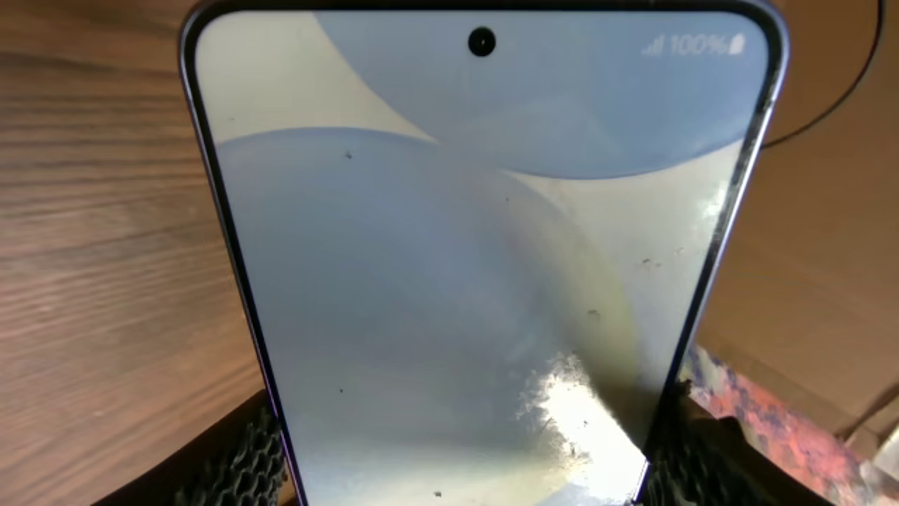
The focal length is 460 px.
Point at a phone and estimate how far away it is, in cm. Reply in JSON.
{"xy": [479, 156], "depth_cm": 6.1}
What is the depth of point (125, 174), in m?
0.150
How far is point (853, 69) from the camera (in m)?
0.651
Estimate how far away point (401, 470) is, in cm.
9.4
